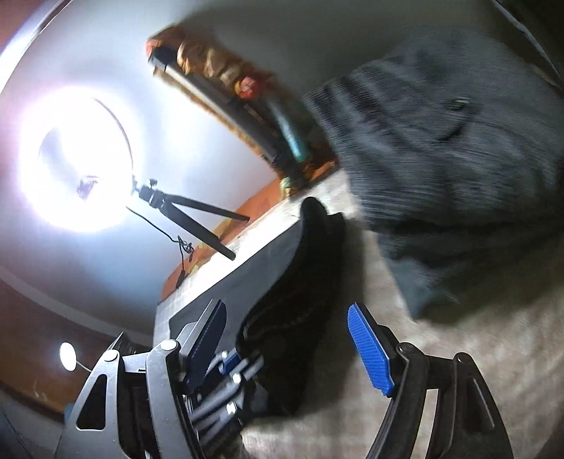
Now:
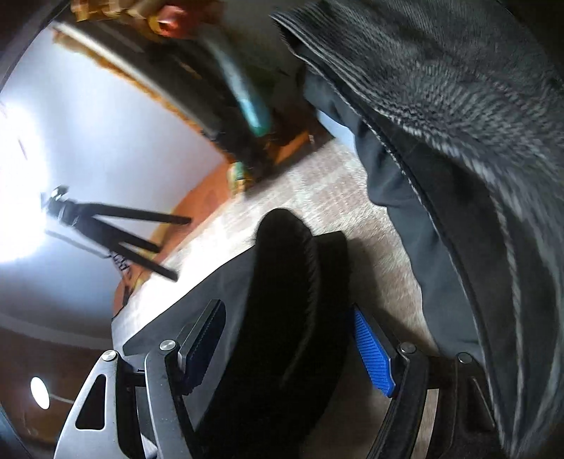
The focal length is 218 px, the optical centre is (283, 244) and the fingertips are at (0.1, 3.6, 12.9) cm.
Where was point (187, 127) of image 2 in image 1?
[253, 153]
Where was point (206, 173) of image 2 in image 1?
[263, 186]
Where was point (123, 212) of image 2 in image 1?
[201, 204]
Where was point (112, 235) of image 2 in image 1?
[191, 219]
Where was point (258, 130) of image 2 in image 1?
[299, 158]
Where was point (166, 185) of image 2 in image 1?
[233, 192]
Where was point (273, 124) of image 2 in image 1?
[309, 155]
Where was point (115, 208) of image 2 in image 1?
[195, 201]
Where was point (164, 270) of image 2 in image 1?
[226, 250]
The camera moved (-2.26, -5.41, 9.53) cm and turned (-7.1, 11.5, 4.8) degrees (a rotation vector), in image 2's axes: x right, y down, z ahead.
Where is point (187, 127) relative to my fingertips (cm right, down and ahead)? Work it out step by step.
Match in image 1: (253, 153)
Lens distortion: too large to triangulate
Estimated depth: about 19.8 cm
Right of the camera: about -10.6 cm
Down from the camera: about -12.8 cm
From the fingertips = (right, down, depth) - fingertips = (-10.6, -12.8, 19.8) - (0.1, 3.6, 12.9) = (-10.7, -16.4, 6.9) cm
Would closing now pinch that exact spot? no
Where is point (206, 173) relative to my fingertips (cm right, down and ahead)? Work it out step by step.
Match in image 1: (263, 186)
Lens distortion: too large to triangulate
Estimated depth: about 26.4 cm
Right of the camera: about -10.2 cm
Down from the camera: about -9.4 cm
From the fingertips = (right, down, depth) - fingertips = (-10.2, -9.4, 26.4) - (0.1, 3.6, 12.9) = (-10.3, -13.0, 13.5) cm
Would closing now pinch that exact spot? no
